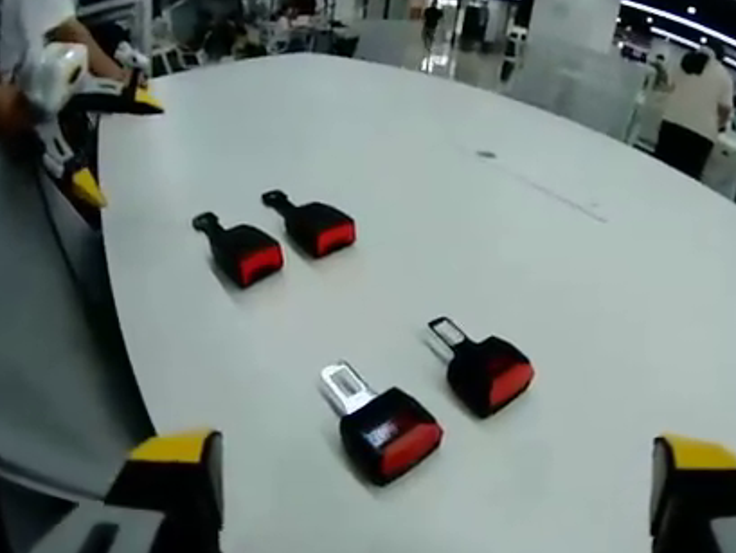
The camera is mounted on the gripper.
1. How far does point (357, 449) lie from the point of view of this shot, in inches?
8.1 inches.
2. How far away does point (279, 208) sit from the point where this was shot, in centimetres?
43.3 centimetres.
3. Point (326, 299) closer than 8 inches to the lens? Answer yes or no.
No.
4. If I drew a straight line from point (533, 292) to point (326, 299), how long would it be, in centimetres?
19.6 centimetres.
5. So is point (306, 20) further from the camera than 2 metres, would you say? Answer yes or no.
Yes.
